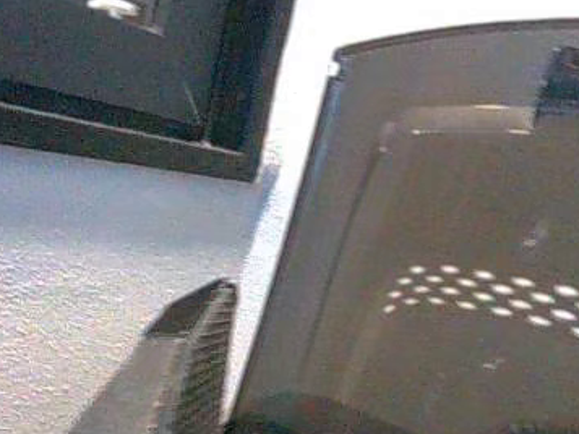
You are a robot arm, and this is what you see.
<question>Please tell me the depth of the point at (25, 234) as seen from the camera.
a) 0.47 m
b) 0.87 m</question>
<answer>a) 0.47 m</answer>
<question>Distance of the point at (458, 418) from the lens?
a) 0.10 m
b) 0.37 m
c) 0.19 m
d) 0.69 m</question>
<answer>b) 0.37 m</answer>
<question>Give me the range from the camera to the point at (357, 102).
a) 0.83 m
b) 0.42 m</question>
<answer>b) 0.42 m</answer>
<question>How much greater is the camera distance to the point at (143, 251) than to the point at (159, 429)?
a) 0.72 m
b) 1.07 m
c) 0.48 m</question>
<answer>c) 0.48 m</answer>
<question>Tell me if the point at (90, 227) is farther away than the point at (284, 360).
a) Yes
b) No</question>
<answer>a) Yes</answer>
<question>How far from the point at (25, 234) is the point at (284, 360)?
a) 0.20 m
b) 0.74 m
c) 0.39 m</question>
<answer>a) 0.20 m</answer>
